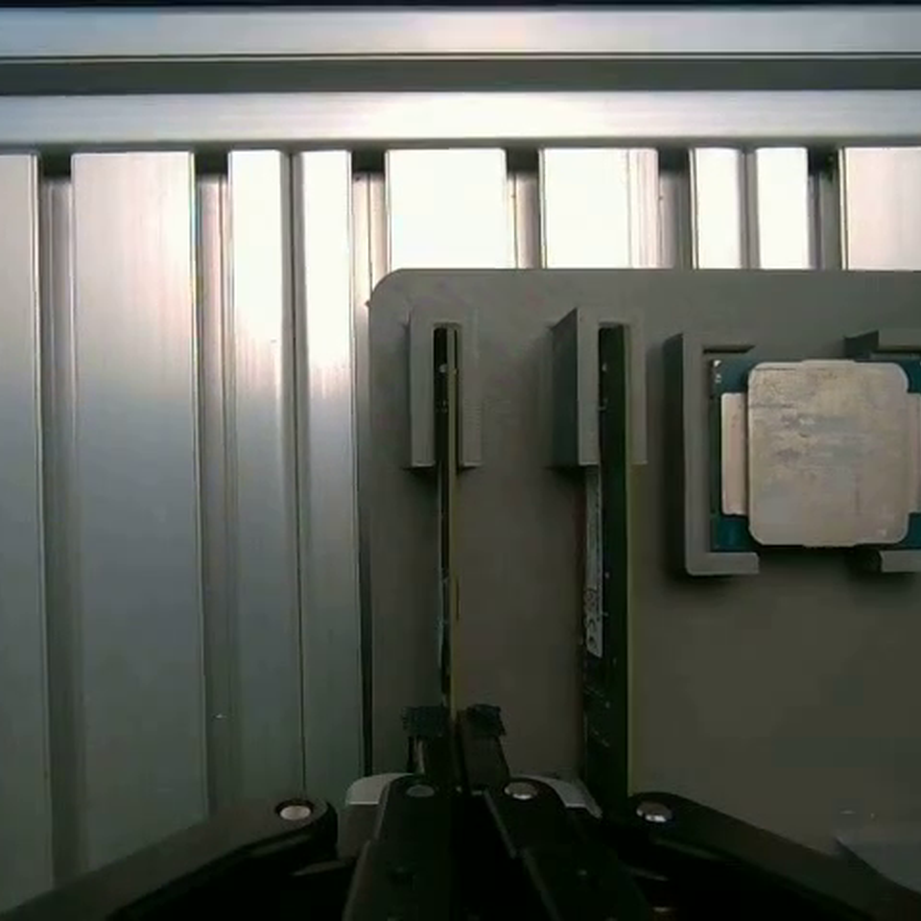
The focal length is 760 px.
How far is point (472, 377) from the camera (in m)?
0.166
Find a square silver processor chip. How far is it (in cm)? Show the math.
Pixel: (835, 426)
Endpoints: (834, 361), (834, 545)
Apparent span = 545 - 361 = 184 px
Actual span ≈ 4.3 cm
Depth = focal length * actual span / apparent span = 760 * 4.3 / 184 = 17.8 cm
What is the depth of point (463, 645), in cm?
18.6
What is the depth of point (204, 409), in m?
0.193
